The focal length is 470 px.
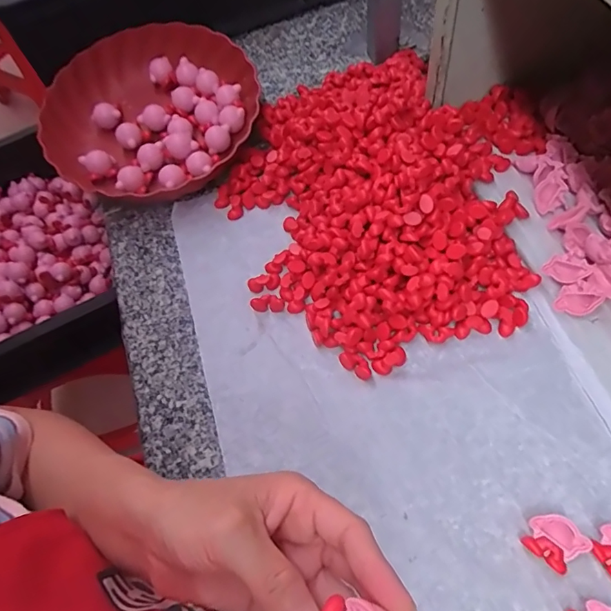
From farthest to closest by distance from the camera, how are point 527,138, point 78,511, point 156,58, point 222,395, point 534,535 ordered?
1. point 156,58
2. point 527,138
3. point 222,395
4. point 534,535
5. point 78,511

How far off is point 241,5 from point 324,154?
320 millimetres

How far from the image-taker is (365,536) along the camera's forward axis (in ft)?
0.711

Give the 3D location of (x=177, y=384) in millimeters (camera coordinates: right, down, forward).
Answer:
(-116, 71, 429)

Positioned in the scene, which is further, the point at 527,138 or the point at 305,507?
the point at 527,138

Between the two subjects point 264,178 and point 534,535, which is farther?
point 264,178

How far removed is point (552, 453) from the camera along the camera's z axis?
1.208ft

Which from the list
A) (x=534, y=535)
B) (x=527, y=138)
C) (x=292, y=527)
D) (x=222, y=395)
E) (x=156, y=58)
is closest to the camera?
(x=292, y=527)

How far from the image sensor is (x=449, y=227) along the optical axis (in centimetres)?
42.3

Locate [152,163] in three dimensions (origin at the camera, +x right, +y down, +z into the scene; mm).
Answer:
(-171, -160, 533)

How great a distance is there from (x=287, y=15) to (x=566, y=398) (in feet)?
1.947

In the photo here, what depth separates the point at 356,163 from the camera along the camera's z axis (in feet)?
1.506

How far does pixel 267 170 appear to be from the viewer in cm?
50.4

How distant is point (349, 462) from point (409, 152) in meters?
0.279

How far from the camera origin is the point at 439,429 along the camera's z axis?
384 mm

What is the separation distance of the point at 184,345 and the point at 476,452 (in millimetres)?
271

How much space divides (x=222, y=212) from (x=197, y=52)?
0.709 ft

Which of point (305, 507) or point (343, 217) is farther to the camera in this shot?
point (343, 217)

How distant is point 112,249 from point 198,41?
0.900 ft

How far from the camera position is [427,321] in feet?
1.392

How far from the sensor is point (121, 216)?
531 mm

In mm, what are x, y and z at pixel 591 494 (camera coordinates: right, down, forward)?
(212, 140, 352)

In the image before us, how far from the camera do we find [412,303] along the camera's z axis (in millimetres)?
408
